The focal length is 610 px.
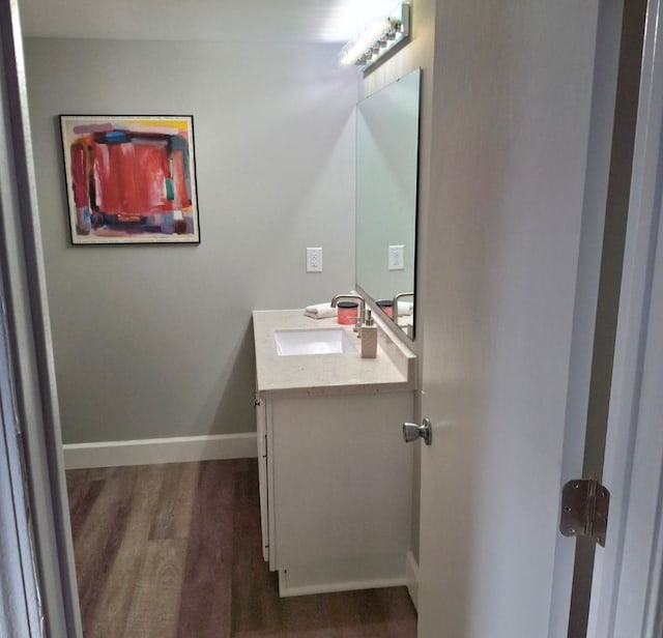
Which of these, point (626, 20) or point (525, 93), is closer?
point (626, 20)

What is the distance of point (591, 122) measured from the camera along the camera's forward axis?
759mm

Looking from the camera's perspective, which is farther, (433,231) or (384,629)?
(384,629)

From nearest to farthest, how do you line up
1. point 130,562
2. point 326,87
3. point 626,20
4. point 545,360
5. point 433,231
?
point 626,20 < point 545,360 < point 433,231 < point 130,562 < point 326,87

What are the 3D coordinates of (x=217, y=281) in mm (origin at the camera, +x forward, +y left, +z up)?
(3129, 591, 195)

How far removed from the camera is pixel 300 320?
299 centimetres

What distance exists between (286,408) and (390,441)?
0.40m

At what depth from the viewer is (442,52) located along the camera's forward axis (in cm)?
130

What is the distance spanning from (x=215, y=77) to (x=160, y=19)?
17.6 inches

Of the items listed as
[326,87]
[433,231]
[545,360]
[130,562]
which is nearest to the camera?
[545,360]

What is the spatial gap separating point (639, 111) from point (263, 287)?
257 centimetres

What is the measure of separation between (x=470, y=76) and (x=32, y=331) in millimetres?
882

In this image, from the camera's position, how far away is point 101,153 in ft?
9.51

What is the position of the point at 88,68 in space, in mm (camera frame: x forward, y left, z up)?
(2822, 1131, 1165)

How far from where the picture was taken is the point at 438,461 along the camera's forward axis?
1.38 meters

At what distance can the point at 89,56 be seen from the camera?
281cm

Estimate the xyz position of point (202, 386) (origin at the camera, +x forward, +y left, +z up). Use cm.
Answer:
(325, 69, -36)

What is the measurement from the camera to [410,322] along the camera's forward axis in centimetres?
217

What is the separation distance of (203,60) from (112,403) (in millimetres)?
1799

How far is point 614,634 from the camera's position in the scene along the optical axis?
79 centimetres

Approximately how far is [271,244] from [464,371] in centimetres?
206

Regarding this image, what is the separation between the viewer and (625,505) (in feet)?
2.49

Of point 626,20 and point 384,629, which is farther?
point 384,629
